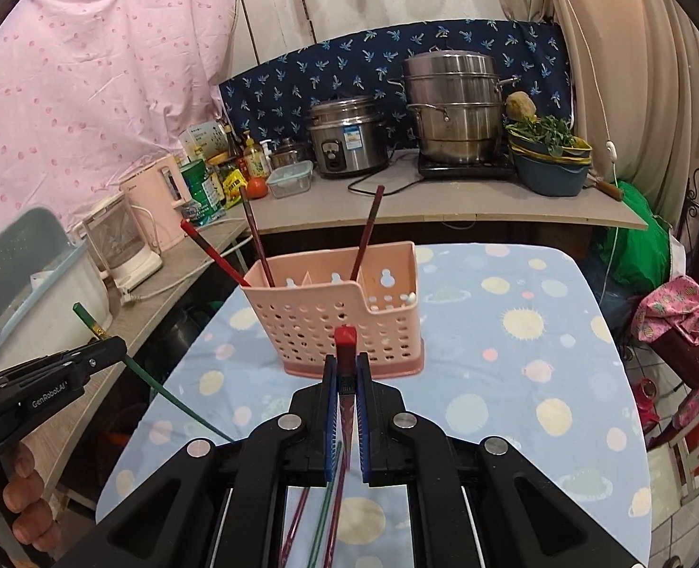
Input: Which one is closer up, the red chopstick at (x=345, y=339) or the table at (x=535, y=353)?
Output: red chopstick
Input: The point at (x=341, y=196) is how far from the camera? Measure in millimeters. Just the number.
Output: 794
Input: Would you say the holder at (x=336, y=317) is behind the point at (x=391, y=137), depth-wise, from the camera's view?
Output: nope
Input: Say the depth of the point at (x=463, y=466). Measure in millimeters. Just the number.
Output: 59
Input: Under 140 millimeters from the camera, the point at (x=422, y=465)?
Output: yep
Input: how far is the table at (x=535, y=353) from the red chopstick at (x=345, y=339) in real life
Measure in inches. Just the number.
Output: 12.6
